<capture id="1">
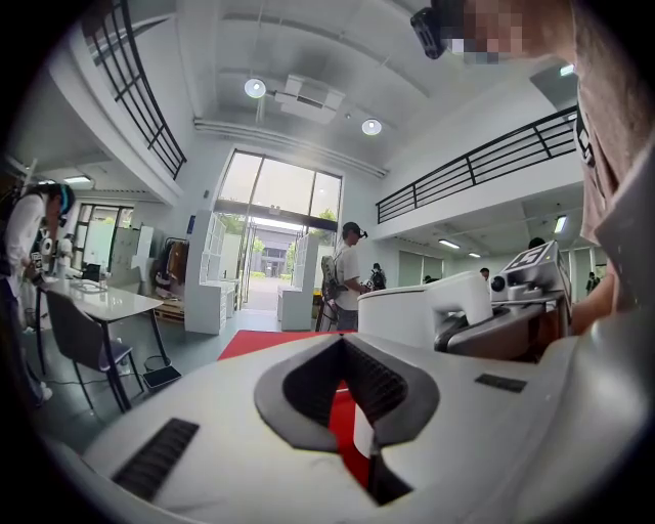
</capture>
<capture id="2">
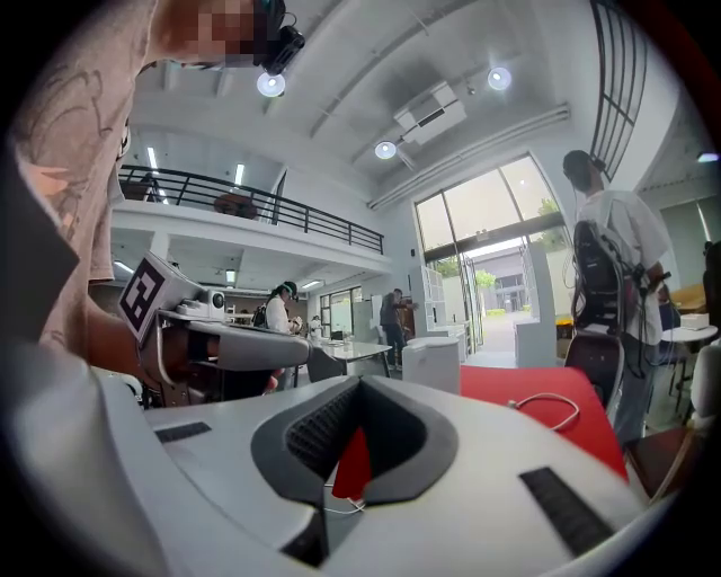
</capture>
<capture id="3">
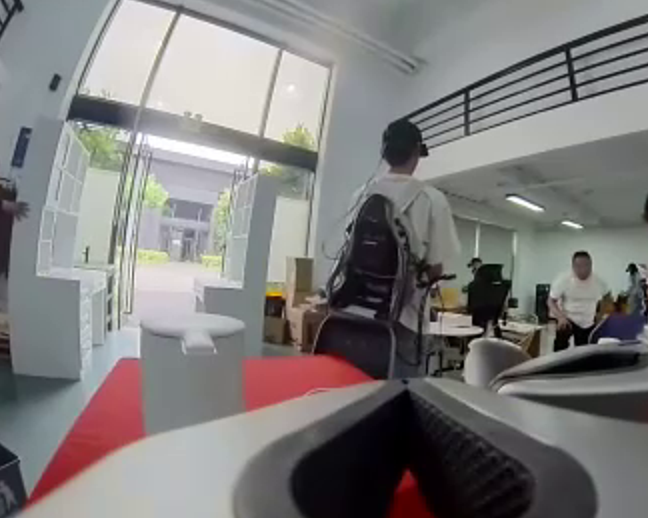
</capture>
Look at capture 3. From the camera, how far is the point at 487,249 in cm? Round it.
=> 589 centimeters
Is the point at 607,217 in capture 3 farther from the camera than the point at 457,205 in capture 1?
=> yes
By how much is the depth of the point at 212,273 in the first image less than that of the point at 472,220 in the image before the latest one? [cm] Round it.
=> 98 centimeters
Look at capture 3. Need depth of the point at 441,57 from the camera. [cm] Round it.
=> 369 centimeters
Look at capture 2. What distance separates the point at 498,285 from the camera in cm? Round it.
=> 292 centimeters
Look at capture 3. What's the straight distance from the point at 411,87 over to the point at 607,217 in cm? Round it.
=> 474 centimeters
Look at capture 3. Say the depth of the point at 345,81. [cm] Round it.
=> 405 centimeters
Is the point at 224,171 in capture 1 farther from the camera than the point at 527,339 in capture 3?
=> yes
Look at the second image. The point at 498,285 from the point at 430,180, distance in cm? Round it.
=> 293 centimeters
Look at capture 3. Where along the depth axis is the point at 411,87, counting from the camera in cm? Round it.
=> 427 centimeters
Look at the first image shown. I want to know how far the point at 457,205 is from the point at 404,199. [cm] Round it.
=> 167 centimeters
